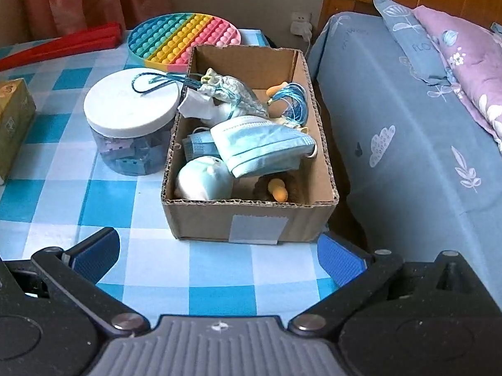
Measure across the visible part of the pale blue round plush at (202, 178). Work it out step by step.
Actual span ≈ 4.6 cm
Endpoints: (177, 178), (233, 178)
Span in pixels = 233 - 177 = 56 px
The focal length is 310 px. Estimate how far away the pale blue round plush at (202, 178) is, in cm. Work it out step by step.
Depth = focal length * actual span / span in pixels = 310 * 4.6 / 56 = 25.5 cm
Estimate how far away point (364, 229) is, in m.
0.746
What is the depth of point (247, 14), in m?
1.175
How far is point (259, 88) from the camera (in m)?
0.410
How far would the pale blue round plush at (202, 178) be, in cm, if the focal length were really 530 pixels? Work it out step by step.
Depth = focal length * actual span / span in pixels = 530 * 4.6 / 56 = 43.5 cm
